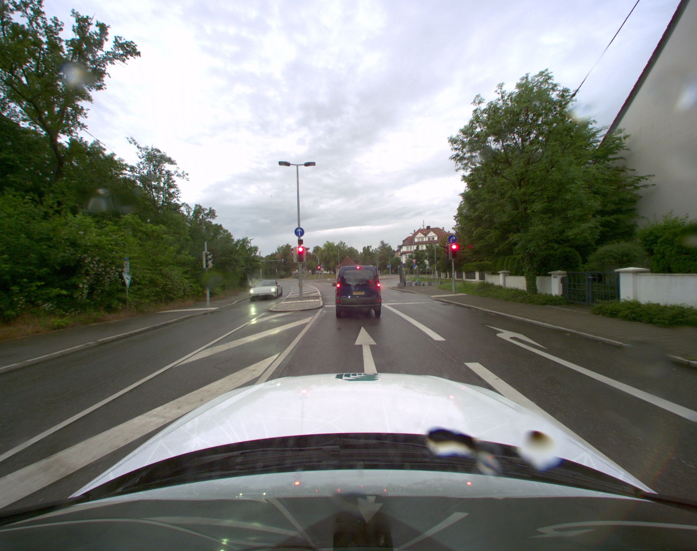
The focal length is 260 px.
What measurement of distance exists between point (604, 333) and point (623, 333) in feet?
1.21

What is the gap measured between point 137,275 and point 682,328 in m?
20.1

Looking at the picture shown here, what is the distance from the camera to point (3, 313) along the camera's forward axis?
890 cm

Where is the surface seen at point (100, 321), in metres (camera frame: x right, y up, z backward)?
(-10.72, -1.99, -11.05)

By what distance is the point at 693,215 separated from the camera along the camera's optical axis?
11634mm

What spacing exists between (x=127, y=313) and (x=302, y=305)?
28.3 feet

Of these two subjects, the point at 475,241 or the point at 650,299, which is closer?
the point at 650,299

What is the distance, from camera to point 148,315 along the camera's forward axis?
13.7 metres

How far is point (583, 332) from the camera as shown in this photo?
5987 mm

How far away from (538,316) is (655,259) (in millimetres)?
3443

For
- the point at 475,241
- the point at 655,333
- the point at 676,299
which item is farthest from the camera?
the point at 475,241

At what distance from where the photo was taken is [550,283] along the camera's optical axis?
10.9 meters

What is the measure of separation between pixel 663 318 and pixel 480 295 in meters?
8.73

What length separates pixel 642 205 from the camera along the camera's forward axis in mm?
13905

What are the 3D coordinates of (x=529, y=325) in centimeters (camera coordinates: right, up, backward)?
(496, -143, -736)

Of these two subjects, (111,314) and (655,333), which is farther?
(111,314)

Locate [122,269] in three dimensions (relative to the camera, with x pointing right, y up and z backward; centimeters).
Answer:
(-1014, 18, -1146)

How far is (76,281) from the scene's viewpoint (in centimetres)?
1025

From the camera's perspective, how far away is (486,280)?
16.8 meters

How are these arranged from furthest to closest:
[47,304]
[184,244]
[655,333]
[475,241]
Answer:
1. [184,244]
2. [475,241]
3. [47,304]
4. [655,333]

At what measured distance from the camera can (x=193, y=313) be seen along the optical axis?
39.8ft

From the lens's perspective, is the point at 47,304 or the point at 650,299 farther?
the point at 47,304

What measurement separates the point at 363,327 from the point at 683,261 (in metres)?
8.45
